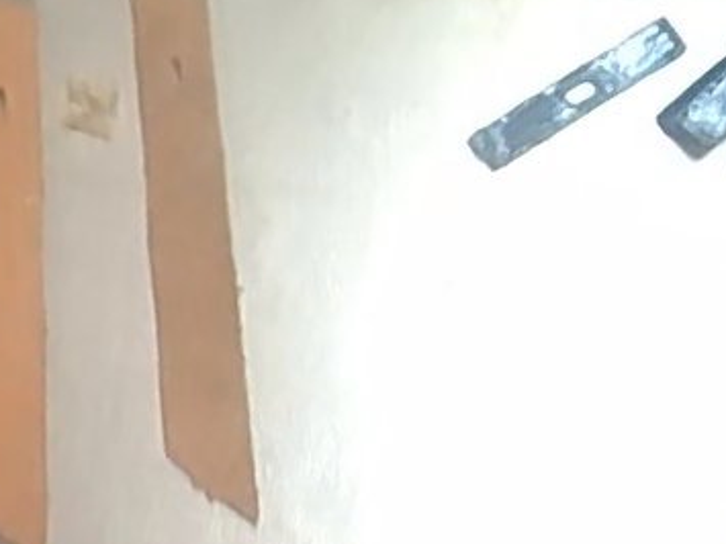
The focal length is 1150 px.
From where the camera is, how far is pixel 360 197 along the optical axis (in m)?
0.248

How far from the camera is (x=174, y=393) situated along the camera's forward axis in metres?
0.233

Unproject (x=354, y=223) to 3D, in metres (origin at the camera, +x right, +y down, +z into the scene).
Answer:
(-0.002, -0.010, 0.246)

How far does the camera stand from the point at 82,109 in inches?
10.03

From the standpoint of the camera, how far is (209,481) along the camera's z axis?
226mm

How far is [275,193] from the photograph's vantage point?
24.8 cm

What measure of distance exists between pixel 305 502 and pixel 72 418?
0.051 meters

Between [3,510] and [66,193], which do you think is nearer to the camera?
[3,510]

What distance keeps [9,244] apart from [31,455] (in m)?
0.046

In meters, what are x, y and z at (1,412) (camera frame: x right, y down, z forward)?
(-0.073, 0.028, 0.231)

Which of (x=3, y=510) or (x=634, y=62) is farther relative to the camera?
(x=634, y=62)

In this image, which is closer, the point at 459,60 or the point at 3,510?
the point at 3,510

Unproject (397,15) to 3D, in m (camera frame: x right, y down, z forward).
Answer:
(0.008, -0.059, 0.261)

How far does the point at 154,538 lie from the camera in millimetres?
224

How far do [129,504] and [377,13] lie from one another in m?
0.121

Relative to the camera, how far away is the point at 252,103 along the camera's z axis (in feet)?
0.830

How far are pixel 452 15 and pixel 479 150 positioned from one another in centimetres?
3.5

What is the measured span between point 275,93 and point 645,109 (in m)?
0.082

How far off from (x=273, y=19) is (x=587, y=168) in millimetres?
79

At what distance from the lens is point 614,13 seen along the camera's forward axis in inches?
10.12

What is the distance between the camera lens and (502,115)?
0.827ft
